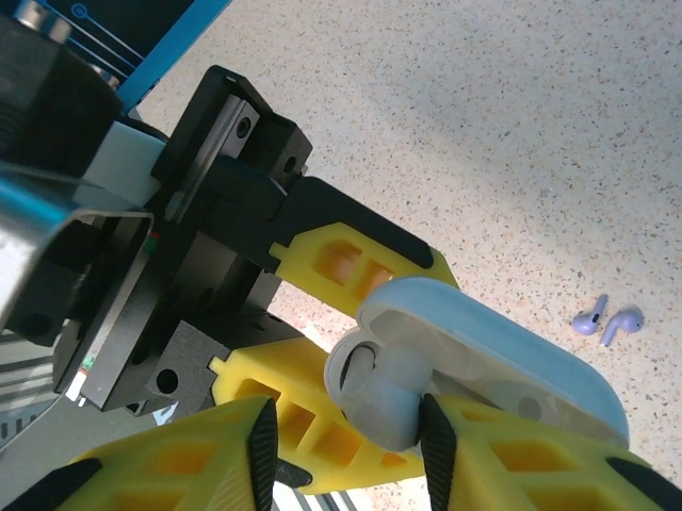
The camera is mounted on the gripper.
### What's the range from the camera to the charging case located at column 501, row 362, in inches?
3.1 inches or so.

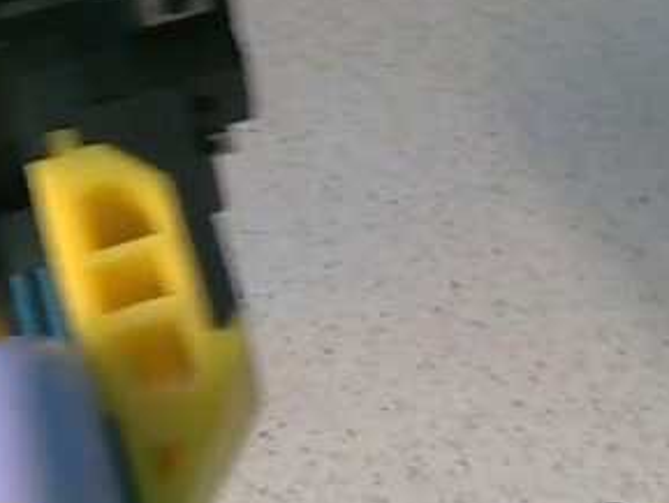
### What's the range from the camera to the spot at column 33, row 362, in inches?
4.6 inches or so.

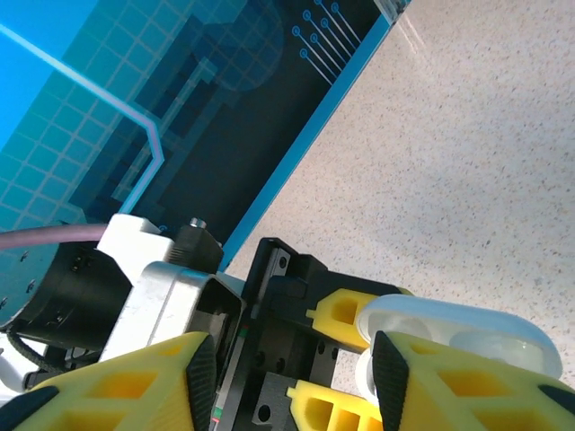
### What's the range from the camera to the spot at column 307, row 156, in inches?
27.2 inches or so.

